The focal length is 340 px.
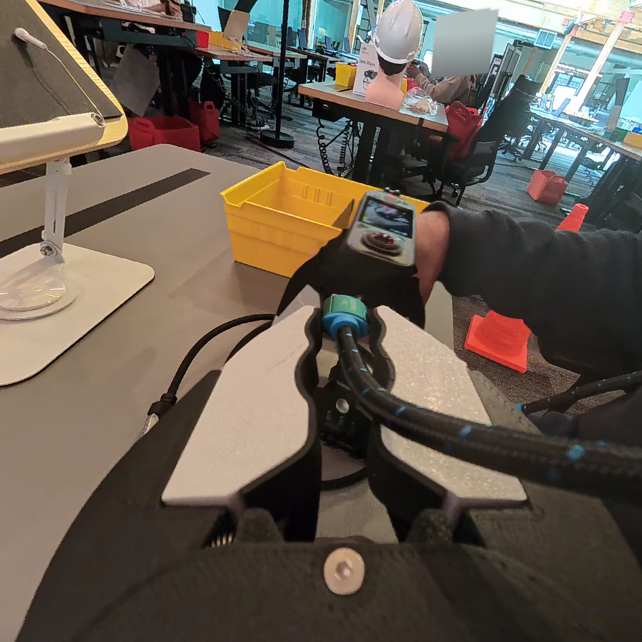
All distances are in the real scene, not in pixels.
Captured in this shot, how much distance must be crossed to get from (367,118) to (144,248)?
160.1cm

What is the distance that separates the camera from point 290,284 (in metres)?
0.289

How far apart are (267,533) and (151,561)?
0.060 ft

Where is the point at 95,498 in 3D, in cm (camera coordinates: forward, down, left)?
(6.5, 3.3, 4.2)

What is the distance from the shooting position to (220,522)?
0.197 ft

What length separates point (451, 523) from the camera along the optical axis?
5.8cm

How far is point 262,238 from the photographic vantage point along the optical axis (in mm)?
491

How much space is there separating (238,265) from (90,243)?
0.206 meters

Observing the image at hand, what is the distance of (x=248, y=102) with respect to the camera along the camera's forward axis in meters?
4.164

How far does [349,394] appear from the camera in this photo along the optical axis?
11.97 inches

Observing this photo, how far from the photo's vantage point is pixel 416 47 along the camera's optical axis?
1508mm

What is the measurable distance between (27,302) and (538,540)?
487mm

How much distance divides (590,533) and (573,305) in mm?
369

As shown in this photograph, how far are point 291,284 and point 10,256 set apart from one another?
1.314 ft

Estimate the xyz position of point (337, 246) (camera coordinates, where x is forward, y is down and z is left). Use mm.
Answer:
(271, -59, -15)

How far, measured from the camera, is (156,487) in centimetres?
6.6

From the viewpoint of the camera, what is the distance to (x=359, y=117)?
1756mm

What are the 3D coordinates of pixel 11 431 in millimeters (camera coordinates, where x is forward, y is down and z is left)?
(289, 89, 247)
